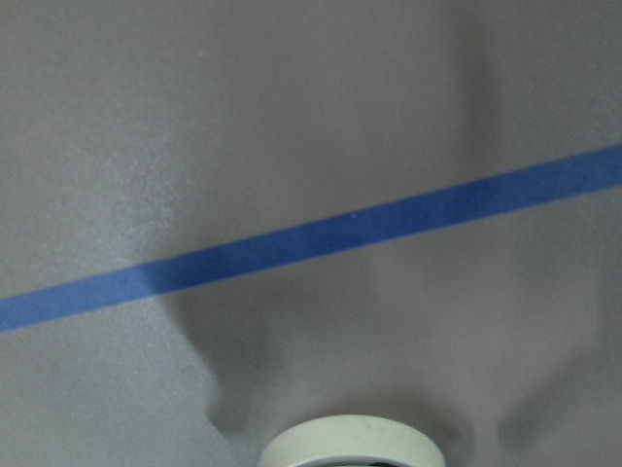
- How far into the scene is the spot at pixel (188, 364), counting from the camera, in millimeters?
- It's 145 millimeters away.
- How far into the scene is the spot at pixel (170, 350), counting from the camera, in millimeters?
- It's 142 millimeters away.
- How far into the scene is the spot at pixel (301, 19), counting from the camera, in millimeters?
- It's 90 millimeters away.
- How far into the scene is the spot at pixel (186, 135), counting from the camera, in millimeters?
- It's 104 millimeters away.
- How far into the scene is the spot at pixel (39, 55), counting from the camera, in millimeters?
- It's 95 millimeters away.
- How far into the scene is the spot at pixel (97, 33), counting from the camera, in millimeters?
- It's 93 millimeters away.
